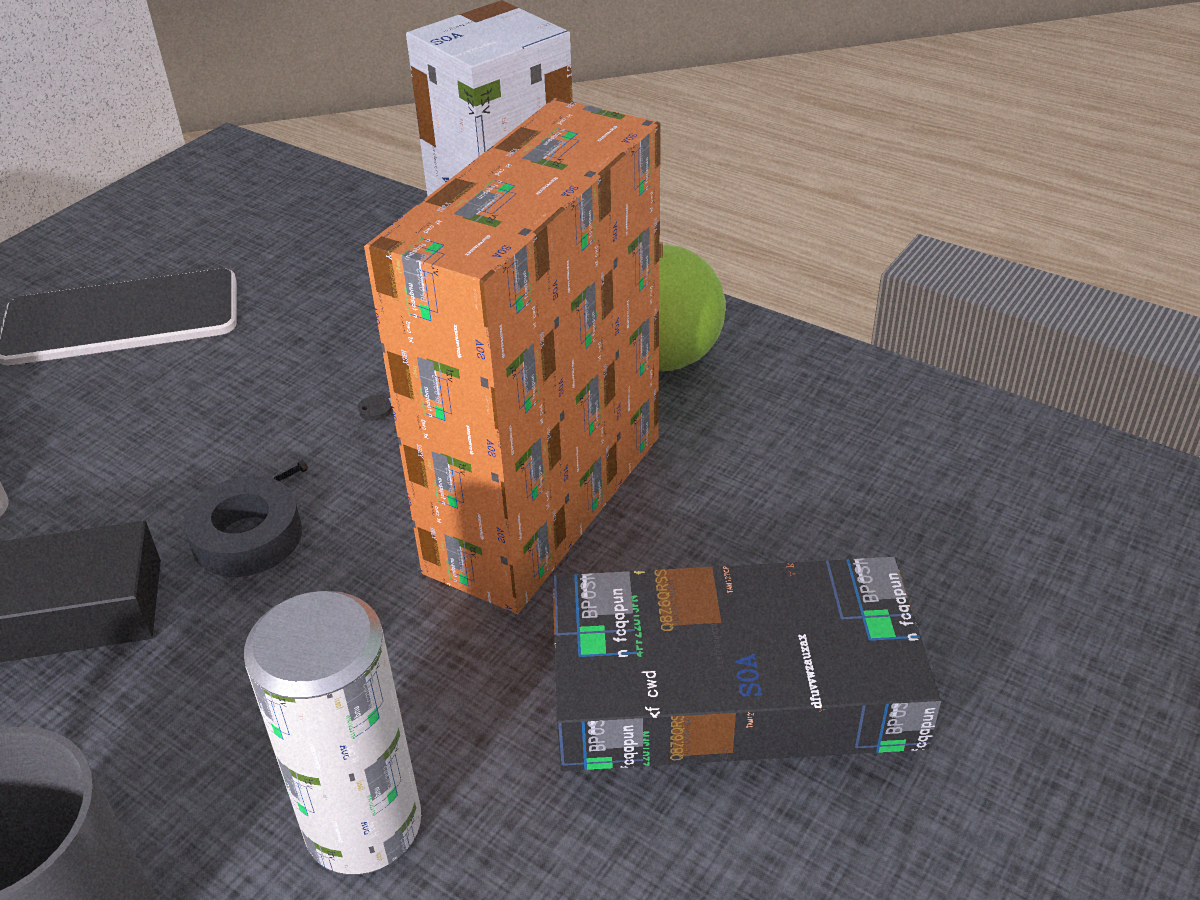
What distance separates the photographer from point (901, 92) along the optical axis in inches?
118.88

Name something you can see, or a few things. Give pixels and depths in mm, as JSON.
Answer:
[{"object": "bolt", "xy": [292, 471], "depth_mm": 743}, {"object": "box", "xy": [739, 664], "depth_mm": 581}]

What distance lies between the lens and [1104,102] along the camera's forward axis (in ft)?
9.687

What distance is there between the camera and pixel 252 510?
716 millimetres

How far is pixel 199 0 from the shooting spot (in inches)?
109.08

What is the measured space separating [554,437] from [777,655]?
155mm

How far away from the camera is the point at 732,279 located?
2.428 m

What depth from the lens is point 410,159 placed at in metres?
2.828

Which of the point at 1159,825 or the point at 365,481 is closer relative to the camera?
the point at 1159,825

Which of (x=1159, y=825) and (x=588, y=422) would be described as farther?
(x=588, y=422)

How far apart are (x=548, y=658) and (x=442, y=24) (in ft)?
1.324

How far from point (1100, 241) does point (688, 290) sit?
2.004 metres

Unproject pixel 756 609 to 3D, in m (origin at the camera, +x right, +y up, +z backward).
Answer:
(0.077, -0.078, -0.606)

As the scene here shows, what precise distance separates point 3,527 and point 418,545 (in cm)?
25.4

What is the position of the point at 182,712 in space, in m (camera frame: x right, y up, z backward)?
(-0.208, -0.131, -0.617)

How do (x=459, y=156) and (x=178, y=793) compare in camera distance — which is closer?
(x=178, y=793)

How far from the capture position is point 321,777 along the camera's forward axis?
0.494m

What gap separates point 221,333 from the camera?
0.855 metres
